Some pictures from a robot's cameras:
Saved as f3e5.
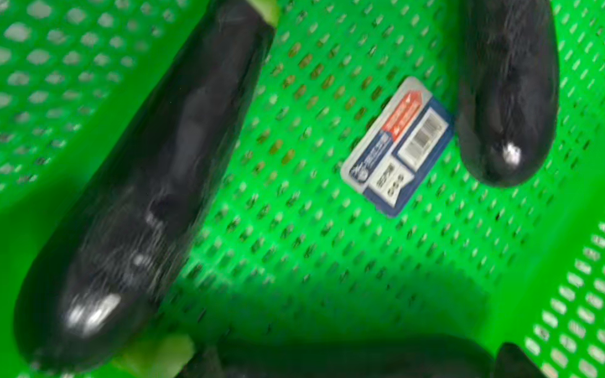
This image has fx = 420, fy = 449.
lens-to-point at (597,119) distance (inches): 7.9
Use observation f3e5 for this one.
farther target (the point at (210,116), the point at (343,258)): point at (343,258)
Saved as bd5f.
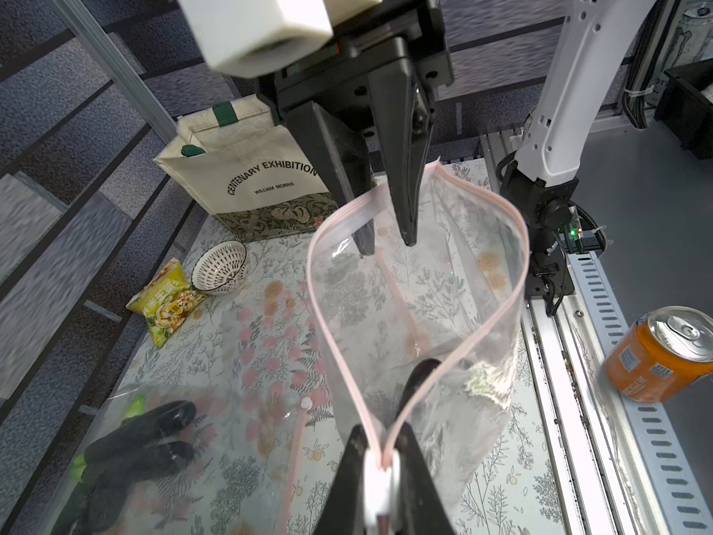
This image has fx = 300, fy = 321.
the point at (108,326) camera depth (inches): 24.3
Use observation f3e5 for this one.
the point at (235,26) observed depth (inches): 6.0
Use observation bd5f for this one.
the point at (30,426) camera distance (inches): 19.8
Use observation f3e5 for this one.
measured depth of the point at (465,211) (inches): 7.8
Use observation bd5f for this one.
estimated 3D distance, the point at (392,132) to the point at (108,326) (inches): 27.9
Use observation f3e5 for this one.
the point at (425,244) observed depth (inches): 7.8
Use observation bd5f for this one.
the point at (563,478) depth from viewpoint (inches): 12.6
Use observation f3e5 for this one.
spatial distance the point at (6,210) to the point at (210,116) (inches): 3.0
